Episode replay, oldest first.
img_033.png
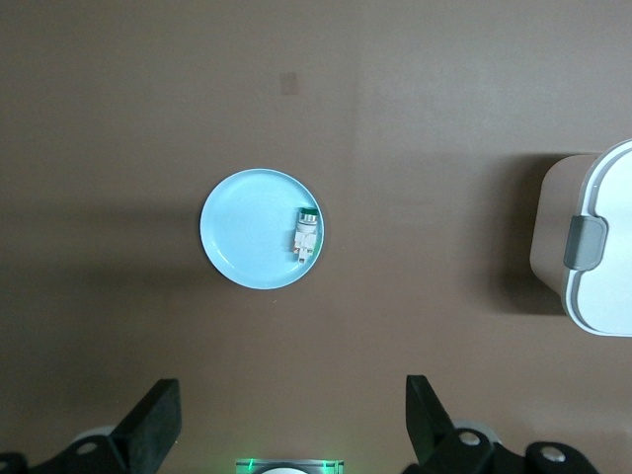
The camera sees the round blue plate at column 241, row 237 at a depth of 59.0 centimetres.
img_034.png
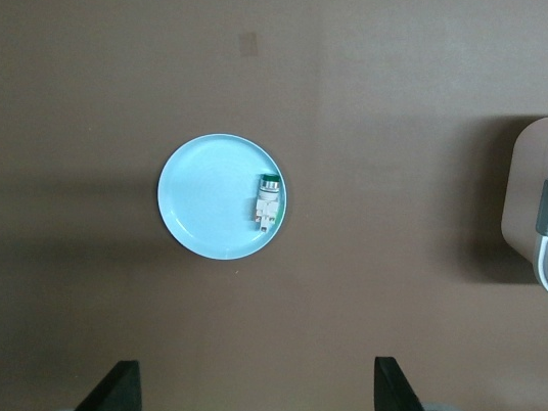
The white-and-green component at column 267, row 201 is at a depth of 55.5 centimetres.
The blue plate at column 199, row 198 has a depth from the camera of 58.8 centimetres.
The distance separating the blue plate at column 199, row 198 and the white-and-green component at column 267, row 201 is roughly 10.5 centimetres.
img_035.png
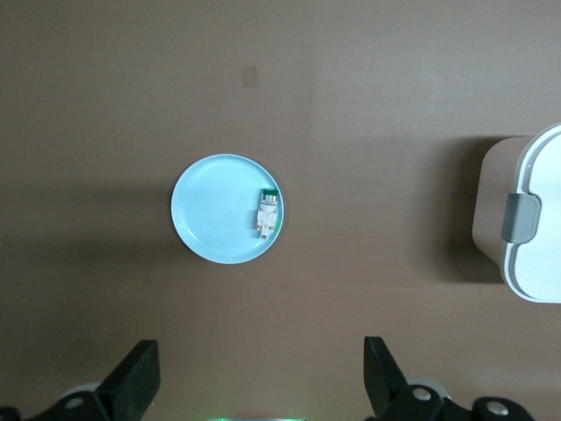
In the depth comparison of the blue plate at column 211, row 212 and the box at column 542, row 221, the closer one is the box.
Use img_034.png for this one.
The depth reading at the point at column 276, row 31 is 53.7 centimetres.
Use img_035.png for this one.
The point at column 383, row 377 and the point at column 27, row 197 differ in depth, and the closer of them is the point at column 383, row 377.
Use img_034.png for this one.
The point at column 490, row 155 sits 56.7 centimetres from the camera.
